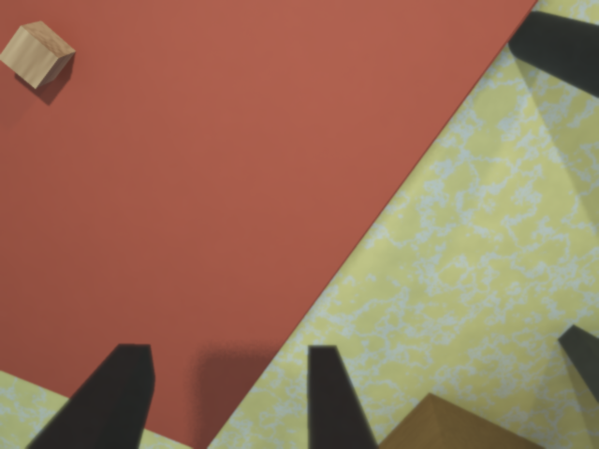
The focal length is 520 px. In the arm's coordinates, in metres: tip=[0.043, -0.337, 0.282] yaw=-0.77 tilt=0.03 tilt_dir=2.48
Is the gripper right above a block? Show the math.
Block: pixel (36, 53)
Where the gripper would land: (287, 83)
Gap right in the image ≈ -0.114 m
Gap up in the image ≈ 0.015 m
Image right, in the arm's axes = (cos(yaw), sin(yaw)) = (cos(-0.77), sin(-0.77)) = (0.718, -0.696)
Image up, in the arm's axes = (-sin(yaw), cos(yaw)) = (0.696, 0.718)
Move = gap right × image right + gap up × image up = -0.114 × (0.718, -0.696) + 0.015 × (0.696, 0.718) = (-0.071, 0.090) m
Target = tip + move = (0.043, -0.337) + (-0.071, 0.090) = (-0.028, -0.247) m
Length of the move = √((-0.071)² + 0.090²) = 0.115 m
Lined up (within 0.02 m)? 0.115 ≥ 0.02, so no
